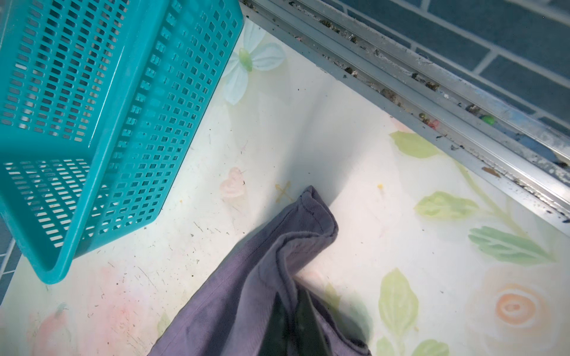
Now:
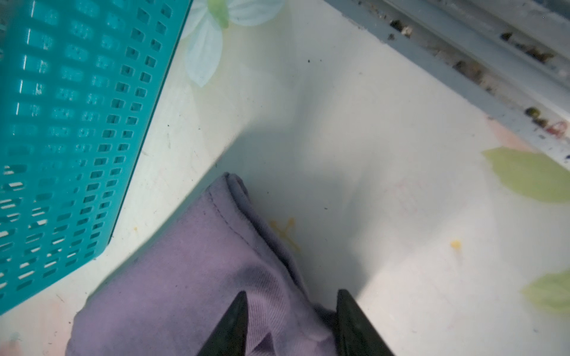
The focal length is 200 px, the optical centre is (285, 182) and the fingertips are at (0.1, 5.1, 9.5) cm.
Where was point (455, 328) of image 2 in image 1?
[383, 236]
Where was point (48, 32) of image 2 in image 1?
[154, 68]
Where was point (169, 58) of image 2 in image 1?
[213, 88]
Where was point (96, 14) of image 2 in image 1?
[177, 59]
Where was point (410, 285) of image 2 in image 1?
[358, 213]
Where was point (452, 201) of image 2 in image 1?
[376, 162]
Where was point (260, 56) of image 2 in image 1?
[271, 87]
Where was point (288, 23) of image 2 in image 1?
[287, 69]
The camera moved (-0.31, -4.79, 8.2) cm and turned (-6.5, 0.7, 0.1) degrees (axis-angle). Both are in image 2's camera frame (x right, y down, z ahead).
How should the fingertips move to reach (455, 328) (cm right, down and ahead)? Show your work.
In image 1: (383, 236)
Lens distortion: small
Corrected for the turn = (383, 236) rotated by (6.5, -0.7, -0.1) degrees = (378, 212)
Shift in y = 212 - 328 = -116 px
Pixels from centre = 212 - 182 = 30 px
Depth = (focal length * move down - pixels from centre * move ahead) / shift = (200 * (-4.79) - 30 * 8.2) / (-116) = (-958 - 246) / (-116) = -1204 / (-116) = 10.4 cm
Right of the camera ~ 8.9 cm
Down from the camera ~ 7.1 cm
From the fingertips = (right, down, depth) - fingertips = (8.9, 7.1, 10.4) - (0.1, 5.1, 9.5) = (8.8, 2.0, 0.9) cm
Between the fingers? no
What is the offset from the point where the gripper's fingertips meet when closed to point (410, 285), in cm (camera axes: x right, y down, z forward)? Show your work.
In image 1: (358, 213)
Lens distortion: small
Corrected for the turn = (358, 213) rotated by (6.5, -0.7, -0.1) degrees = (354, 190)
Shift in y = 190 - 285 = -95 px
Pixels from centre = 190 - 182 = 8 px
Depth = (focal length * move down - pixels from centre * move ahead) / shift = (200 * (-4.79) - 8 * 8.2) / (-95) = (-958 - 65.6) / (-95) = -1023.6 / (-95) = 10.8 cm
Right of the camera ~ 6.8 cm
Down from the camera ~ 5.1 cm
From the fingertips = (right, down, depth) - fingertips = (6.8, 5.1, 10.8) - (0.1, 5.1, 9.5) = (6.7, 0.0, 1.3) cm
Between the fingers? no
